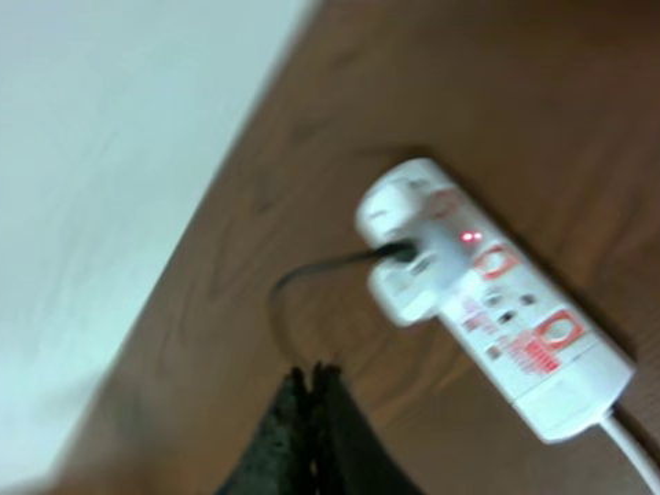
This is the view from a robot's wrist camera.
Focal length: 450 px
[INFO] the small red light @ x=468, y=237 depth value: 12 in
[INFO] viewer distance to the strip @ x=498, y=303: 11 in
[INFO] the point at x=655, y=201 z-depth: 10 in
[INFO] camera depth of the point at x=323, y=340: 17 in
